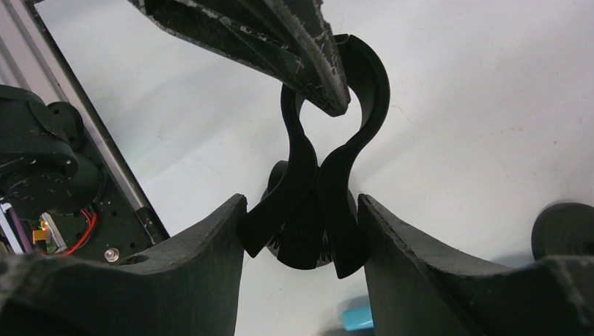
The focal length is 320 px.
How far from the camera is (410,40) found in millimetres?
421

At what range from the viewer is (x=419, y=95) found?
1.315ft

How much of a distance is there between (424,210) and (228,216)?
0.306 meters

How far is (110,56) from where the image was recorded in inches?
15.43

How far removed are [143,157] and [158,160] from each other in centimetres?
1.8

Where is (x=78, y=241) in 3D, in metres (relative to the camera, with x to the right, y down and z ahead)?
(-0.224, 0.076, 0.324)

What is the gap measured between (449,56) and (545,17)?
0.172 meters

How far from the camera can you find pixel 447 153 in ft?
1.255

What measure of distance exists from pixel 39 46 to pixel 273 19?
0.446m

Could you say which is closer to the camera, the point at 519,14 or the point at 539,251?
the point at 539,251

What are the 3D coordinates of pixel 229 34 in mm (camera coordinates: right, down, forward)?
(-24, -48, 113)

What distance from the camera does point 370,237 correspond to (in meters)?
0.119

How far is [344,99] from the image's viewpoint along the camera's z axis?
0.118 metres

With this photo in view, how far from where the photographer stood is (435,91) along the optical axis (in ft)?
1.324

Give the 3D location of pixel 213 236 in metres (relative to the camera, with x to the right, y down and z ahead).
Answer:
(-0.025, 0.020, 0.094)

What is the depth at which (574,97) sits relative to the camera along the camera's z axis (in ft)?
1.356

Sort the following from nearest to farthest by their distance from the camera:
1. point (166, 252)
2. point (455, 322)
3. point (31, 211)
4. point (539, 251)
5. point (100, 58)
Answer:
point (455, 322) → point (166, 252) → point (31, 211) → point (539, 251) → point (100, 58)

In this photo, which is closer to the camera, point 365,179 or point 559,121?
point 365,179

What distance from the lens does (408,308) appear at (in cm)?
7.9

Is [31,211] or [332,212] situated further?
[31,211]

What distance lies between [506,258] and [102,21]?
57.3 centimetres

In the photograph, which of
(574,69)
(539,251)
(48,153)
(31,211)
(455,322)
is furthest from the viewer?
(574,69)

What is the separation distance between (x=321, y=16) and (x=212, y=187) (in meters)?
0.294
